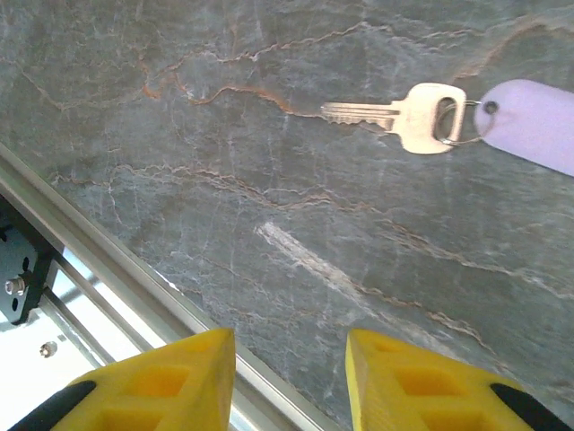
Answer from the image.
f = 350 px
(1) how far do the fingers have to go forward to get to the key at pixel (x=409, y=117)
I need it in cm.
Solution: 6.2 cm
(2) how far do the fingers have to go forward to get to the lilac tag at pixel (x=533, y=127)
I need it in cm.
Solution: 4.2 cm
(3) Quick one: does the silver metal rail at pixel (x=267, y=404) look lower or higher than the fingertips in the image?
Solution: Lower
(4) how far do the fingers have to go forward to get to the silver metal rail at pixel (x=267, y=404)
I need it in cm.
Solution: 4.1 cm
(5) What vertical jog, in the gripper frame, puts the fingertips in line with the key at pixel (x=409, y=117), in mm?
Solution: 48 mm up
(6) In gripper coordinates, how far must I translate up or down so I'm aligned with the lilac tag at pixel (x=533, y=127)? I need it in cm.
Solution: 4.8 cm up
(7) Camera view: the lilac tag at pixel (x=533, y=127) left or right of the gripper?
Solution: Right
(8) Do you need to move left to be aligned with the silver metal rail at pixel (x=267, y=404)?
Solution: Yes
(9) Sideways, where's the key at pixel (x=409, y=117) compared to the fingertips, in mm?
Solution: 43 mm to the right
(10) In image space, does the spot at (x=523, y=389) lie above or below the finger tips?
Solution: Below
